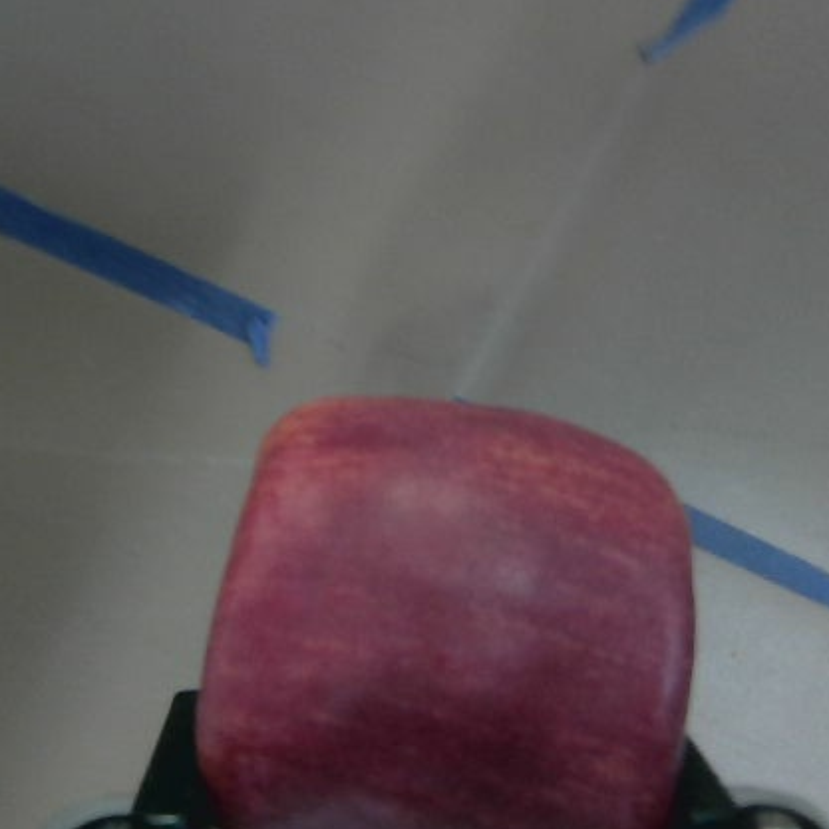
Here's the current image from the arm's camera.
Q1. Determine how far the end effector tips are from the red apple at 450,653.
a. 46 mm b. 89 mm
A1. a

